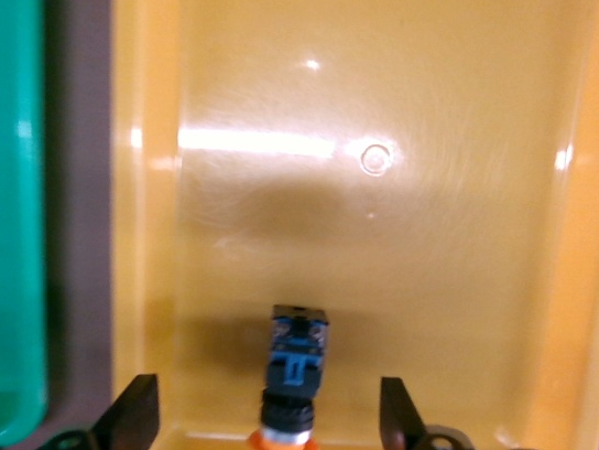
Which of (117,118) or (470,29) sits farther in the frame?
(470,29)

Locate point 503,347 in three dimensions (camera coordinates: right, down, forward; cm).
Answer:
(12.2, 7.3, 25.0)

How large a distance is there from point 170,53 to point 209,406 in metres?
0.20

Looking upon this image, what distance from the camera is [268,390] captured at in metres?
0.22

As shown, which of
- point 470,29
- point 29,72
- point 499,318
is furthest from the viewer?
point 499,318

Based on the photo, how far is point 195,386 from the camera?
0.829 feet

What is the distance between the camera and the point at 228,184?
236 millimetres

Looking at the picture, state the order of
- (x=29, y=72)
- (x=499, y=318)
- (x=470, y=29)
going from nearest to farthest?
1. (x=29, y=72)
2. (x=470, y=29)
3. (x=499, y=318)

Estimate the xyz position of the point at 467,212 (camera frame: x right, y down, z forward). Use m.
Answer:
(0.095, -0.007, 0.239)

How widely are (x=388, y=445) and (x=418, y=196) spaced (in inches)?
5.56

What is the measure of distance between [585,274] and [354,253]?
0.13 m

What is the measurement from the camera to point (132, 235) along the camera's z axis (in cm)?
21.9

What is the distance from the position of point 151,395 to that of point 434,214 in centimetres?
17.1

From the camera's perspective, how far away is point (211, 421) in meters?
0.26

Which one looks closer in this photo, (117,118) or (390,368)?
(117,118)

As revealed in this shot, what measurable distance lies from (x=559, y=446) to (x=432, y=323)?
103mm

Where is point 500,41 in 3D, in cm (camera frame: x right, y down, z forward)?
(10.7, -9.8, 22.8)

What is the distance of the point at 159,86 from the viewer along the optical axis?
0.717ft

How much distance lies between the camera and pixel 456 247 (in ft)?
0.79

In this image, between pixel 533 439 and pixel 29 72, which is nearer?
pixel 29 72

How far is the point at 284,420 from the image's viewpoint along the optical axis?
0.22 m

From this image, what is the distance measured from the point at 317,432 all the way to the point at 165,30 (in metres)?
0.24

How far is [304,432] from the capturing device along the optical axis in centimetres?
22.2
